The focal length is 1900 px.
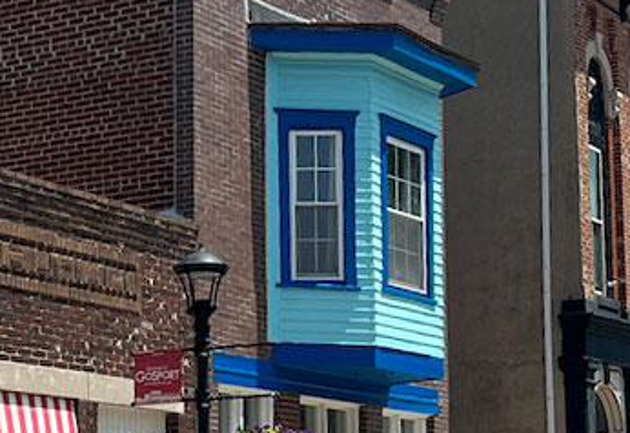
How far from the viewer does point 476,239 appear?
29.3 meters

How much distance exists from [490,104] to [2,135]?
937 cm

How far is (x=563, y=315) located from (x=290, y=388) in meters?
7.53

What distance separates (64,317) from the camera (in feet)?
62.5

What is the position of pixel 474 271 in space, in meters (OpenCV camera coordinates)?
(2.45, 0.85, 29.18)

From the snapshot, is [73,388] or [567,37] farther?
[567,37]

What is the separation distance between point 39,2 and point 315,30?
3.27 m

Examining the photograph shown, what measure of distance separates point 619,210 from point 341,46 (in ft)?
30.4

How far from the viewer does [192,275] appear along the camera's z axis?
16.6 meters

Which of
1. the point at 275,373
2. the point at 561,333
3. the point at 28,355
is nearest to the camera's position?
the point at 28,355

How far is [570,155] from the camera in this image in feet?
94.1

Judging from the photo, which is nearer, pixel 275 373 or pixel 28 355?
pixel 28 355

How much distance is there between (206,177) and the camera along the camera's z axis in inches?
831

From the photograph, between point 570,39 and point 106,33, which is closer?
point 106,33

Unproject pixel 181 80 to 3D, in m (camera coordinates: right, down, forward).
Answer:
(-1.47, -1.49, 21.19)

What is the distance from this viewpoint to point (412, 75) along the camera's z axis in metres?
23.3

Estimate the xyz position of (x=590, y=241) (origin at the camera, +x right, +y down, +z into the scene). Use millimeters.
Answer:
(4226, 373, 28997)

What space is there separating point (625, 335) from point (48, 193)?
522 inches

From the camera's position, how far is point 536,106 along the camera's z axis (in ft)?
94.7

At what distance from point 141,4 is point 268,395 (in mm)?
4645

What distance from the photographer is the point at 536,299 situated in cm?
2862

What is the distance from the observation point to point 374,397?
2352 centimetres

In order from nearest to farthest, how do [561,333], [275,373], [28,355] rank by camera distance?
[28,355] → [275,373] → [561,333]
